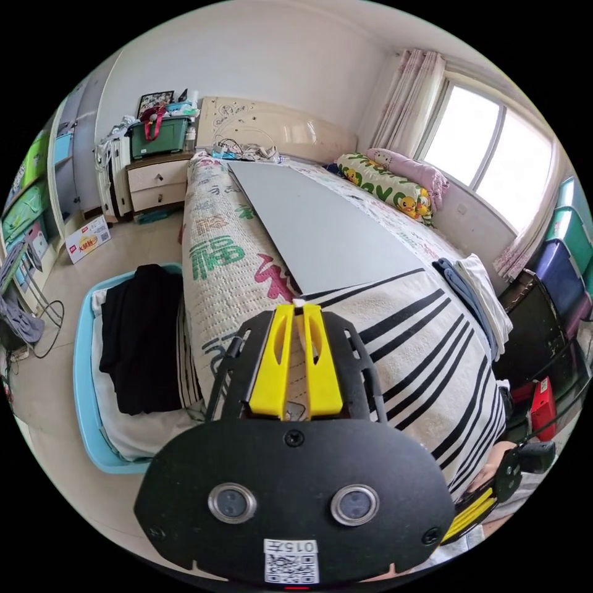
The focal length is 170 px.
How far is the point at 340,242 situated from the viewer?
1.350 ft

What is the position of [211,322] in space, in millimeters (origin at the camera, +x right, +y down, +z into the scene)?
(-122, 29, 225)

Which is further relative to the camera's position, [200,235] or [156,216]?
[156,216]

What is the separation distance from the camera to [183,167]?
1.030 m

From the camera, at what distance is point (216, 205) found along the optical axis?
473 mm

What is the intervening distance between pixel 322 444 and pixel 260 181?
90.3cm

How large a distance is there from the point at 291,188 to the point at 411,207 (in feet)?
4.163

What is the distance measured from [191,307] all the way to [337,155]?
302.6cm

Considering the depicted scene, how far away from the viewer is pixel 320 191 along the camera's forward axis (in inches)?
30.17

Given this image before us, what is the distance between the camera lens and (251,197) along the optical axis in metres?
0.503

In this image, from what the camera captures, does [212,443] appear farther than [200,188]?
No

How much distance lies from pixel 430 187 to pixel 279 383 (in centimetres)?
206.4

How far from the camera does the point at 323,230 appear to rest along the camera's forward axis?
1.427 feet

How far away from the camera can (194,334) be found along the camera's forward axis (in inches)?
8.85

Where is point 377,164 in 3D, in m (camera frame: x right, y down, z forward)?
(0.910, -1.574, 1.472)

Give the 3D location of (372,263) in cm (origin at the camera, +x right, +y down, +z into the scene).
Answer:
(17.6, -9.2, 38.3)

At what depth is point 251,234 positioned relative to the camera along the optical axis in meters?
0.386

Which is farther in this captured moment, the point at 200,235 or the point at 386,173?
the point at 386,173

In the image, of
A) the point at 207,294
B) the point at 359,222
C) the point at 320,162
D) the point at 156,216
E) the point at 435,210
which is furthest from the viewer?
the point at 320,162

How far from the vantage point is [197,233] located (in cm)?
36.6

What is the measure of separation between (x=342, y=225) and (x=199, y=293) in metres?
0.447

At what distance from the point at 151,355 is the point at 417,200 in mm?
2037

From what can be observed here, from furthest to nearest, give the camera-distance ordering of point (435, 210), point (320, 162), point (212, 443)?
point (320, 162)
point (435, 210)
point (212, 443)
